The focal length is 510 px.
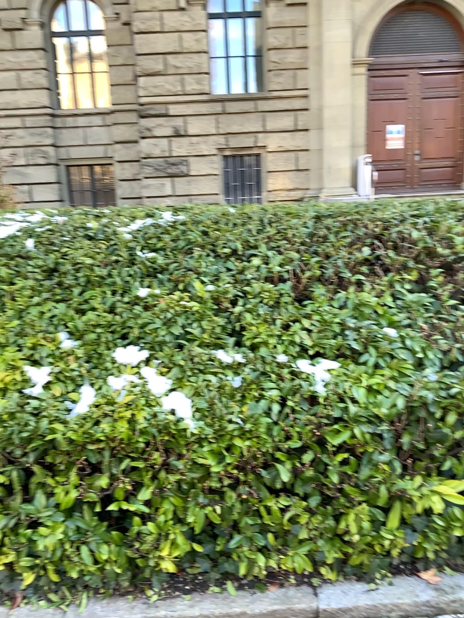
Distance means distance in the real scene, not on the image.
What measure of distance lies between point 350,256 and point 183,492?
150 centimetres

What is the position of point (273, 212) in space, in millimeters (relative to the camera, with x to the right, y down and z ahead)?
(271, -580, 3301)

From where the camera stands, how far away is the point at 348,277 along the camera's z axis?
2.69m

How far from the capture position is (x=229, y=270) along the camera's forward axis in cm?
274

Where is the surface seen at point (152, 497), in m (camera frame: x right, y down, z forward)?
(-0.31, 0.77, 2.03)

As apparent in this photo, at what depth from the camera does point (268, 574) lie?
210 centimetres

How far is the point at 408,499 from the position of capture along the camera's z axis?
206cm

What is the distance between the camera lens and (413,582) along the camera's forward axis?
6.84 ft

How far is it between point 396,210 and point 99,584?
2.64 metres

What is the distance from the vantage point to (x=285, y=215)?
3.26 meters

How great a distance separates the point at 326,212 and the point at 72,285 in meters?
1.63

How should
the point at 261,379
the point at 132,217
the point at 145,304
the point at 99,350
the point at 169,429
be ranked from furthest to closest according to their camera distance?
the point at 132,217 → the point at 145,304 → the point at 99,350 → the point at 261,379 → the point at 169,429

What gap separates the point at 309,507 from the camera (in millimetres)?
2072

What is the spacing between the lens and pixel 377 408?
207cm

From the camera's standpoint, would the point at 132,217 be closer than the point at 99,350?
No

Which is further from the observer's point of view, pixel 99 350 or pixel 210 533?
pixel 99 350

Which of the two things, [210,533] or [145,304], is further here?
[145,304]

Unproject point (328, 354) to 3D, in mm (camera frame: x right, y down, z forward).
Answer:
(435, 235, 2279)

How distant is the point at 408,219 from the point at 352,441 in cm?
166

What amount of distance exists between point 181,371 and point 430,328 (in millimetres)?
1159

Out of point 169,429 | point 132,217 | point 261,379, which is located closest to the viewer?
point 169,429

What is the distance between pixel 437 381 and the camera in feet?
7.06

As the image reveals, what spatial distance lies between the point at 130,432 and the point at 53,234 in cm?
152
